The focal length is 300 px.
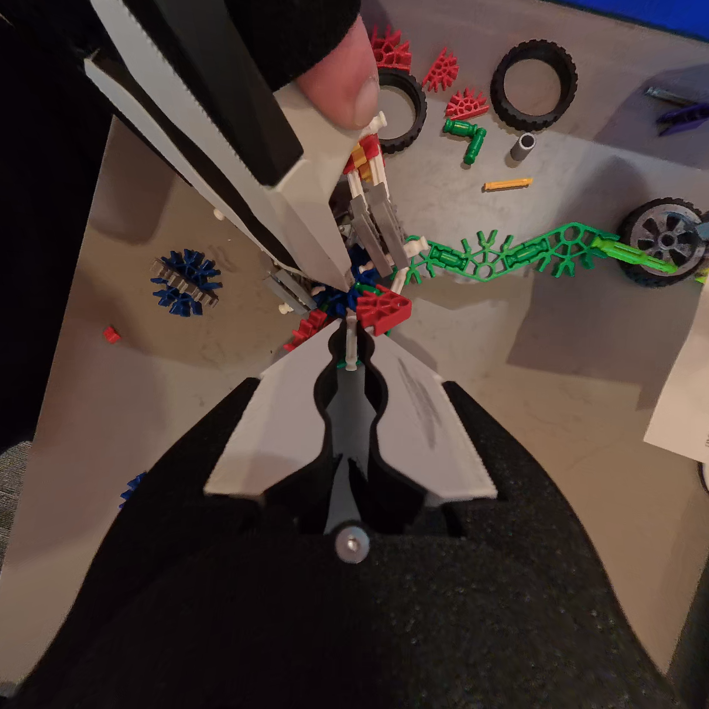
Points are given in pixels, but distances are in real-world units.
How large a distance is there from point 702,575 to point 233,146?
0.959 ft

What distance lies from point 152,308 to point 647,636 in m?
0.335

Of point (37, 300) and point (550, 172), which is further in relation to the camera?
point (37, 300)

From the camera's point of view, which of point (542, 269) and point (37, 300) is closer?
point (542, 269)

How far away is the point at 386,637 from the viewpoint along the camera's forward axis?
0.136ft

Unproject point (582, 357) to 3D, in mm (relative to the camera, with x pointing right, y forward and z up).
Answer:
(127, 166, -2)

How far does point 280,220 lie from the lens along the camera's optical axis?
90 mm

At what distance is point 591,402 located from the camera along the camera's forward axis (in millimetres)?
166

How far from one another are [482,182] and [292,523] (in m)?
0.190

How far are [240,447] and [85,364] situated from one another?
0.170m

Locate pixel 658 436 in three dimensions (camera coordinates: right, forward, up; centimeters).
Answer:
(8.6, 8.4, -2.3)

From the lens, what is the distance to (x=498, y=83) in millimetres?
161

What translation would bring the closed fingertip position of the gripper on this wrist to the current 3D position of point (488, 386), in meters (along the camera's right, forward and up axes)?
(0.075, 0.016, -0.033)

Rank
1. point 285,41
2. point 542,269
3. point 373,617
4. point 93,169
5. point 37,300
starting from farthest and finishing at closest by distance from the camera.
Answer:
point 93,169 > point 37,300 > point 542,269 > point 285,41 > point 373,617

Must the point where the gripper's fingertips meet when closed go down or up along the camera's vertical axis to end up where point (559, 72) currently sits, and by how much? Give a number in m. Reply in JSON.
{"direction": "up", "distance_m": 0.141}

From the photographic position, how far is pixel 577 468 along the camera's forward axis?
16.6cm

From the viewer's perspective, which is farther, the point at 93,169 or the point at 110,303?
the point at 93,169

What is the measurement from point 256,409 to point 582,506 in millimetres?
188

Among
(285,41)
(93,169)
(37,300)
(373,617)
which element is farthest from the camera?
(93,169)

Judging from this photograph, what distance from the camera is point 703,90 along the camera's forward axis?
162mm

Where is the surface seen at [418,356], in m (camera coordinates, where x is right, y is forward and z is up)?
(0.037, 0.170, -0.001)

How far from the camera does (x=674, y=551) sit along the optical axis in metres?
0.163

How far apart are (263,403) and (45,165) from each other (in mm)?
245

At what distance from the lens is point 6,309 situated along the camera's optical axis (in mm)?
182

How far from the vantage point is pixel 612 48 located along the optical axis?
164 mm

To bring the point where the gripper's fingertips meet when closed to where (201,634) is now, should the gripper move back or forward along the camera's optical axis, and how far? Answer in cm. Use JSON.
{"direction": "back", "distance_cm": 11.1}

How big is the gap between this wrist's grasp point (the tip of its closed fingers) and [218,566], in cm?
11.7
